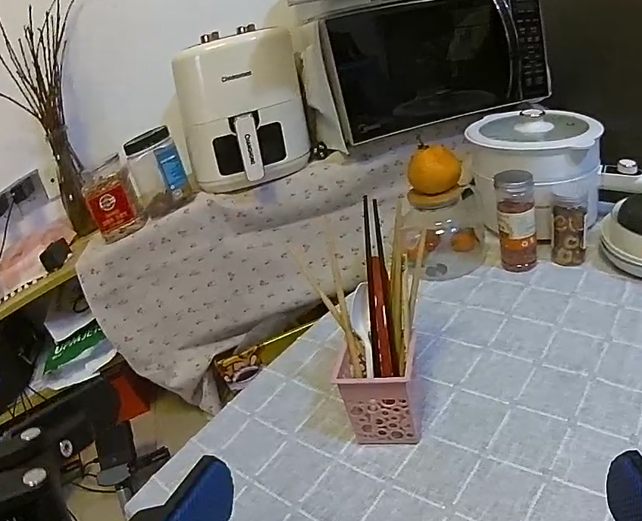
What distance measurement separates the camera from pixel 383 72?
30.52 inches

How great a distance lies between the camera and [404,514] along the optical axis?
1.259 feet

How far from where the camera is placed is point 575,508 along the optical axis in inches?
12.77

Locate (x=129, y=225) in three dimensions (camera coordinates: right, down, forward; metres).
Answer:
(-0.365, -0.076, 0.836)

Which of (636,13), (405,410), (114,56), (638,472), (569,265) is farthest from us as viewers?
(114,56)

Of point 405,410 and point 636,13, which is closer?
point 405,410

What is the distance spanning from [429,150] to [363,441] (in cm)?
41.3

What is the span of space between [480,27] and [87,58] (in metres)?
0.837

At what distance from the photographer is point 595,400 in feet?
1.370

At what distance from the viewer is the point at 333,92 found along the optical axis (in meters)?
0.785

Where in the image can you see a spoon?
(359,316)

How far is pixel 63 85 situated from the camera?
0.913 meters

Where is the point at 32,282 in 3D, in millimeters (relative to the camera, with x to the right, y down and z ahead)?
(-602, 18, 831)

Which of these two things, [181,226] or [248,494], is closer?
[248,494]

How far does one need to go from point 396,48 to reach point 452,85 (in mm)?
134

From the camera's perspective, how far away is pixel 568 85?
3.248ft

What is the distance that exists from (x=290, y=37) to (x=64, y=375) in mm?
806

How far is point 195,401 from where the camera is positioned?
0.937 meters
